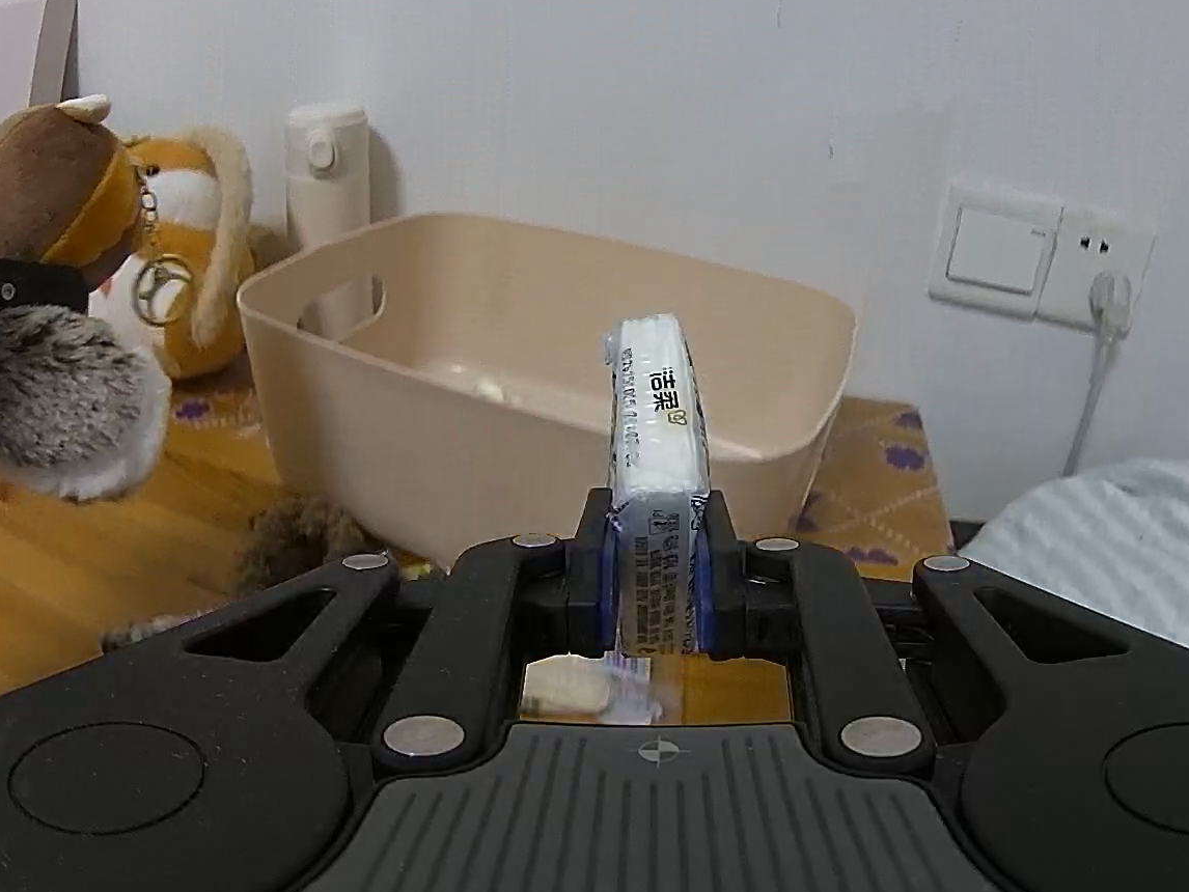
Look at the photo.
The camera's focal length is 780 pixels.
Scanning sideways across the image, starting from which edge, left or right, would the beige container at column 388, row 420 turn up later? -> right
If a marble started at the beige container at column 388, row 420 and rolled straight toward the right edge of the photo, would it cross the photo's centre line? -> yes
